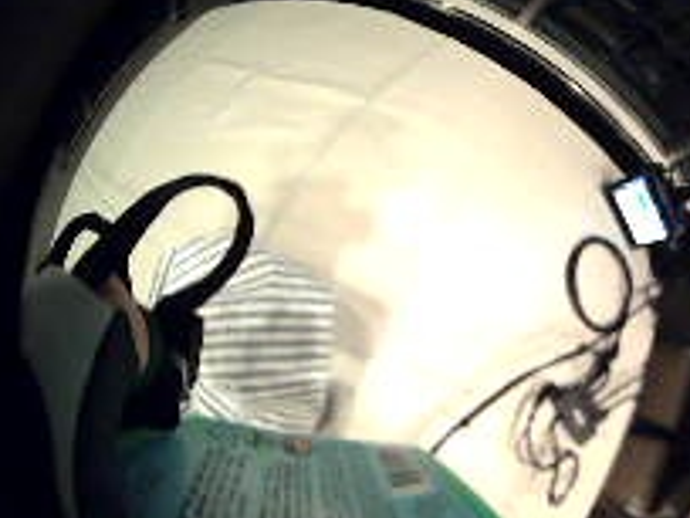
Q1. I'm trying to tell which is farther from the camera, the spot at [590, 218] or the spot at [478, 404]. Reply in plain English.
A1. Comparing the spot at [590, 218] with the spot at [478, 404], the object at greater depth is the spot at [590, 218].

Q2. dist the spot at [478, 404] to the spot at [424, 387]? Report lengths in m. Roughly is fine. Reply in plain English.
A2. From the spot at [478, 404] to the spot at [424, 387] it is 0.06m.

Q3. Out of the spot at [302, 259] and the spot at [292, 394], which one is the farther away? Reply in plain English.
A3. Of the two, the spot at [302, 259] and the spot at [292, 394], the farther is the spot at [302, 259].

Q4. How far back from the lens is the spot at [424, 387]? Report lengths in m. Roughly is fine. Reply in plain English.
A4. The camera sees the spot at [424, 387] at a depth of 0.26m.

Q5. Where along the depth axis is the spot at [421, 428], counting from the camera? Report lengths in m. Roughly is fine. Reply in plain English.
A5. Along the camera's viewing axis, the spot at [421, 428] is 0.25m out.

Q6. what depth is the spot at [515, 306] at
Report lengths in m. Roughly is fine. Reply in plain English.
A6. By my estimate, the spot at [515, 306] is 0.27m from the camera.

Q7. Checking: how far is the spot at [302, 259] from the spot at [515, 306]? Report lengths in m. Roughly is fine. Reply in plain English.
A7. The estimated distance from the spot at [515, 306] to the spot at [302, 259] is 0.24m.

